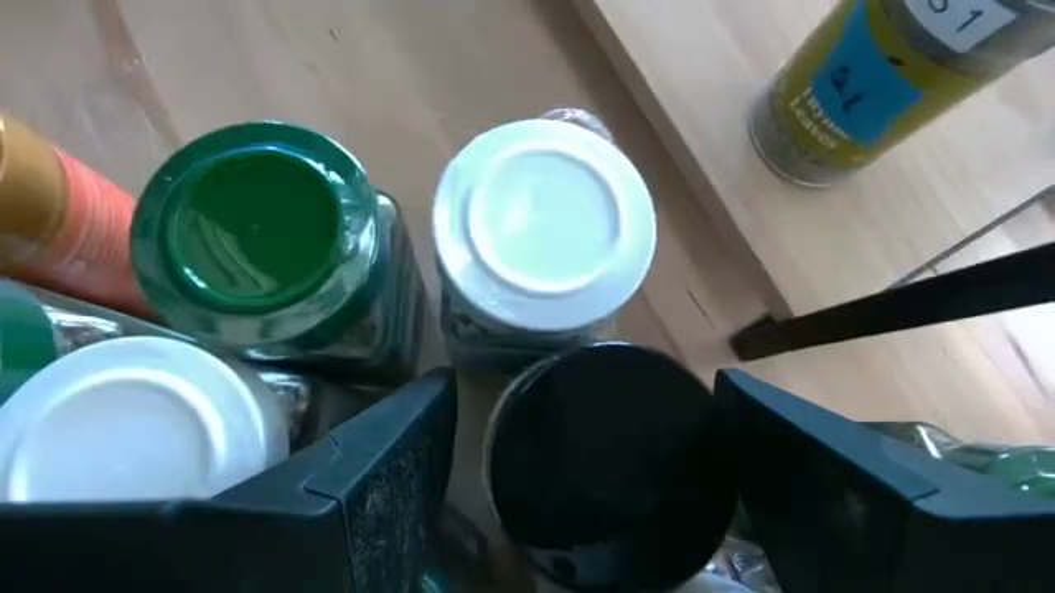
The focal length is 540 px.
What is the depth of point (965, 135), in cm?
19.5
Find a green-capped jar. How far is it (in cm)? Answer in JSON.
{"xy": [276, 269], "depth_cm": 9.5}
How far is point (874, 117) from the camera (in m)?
0.145
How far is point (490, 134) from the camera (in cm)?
10.5
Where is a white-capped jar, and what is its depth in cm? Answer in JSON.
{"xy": [544, 214], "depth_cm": 10.2}
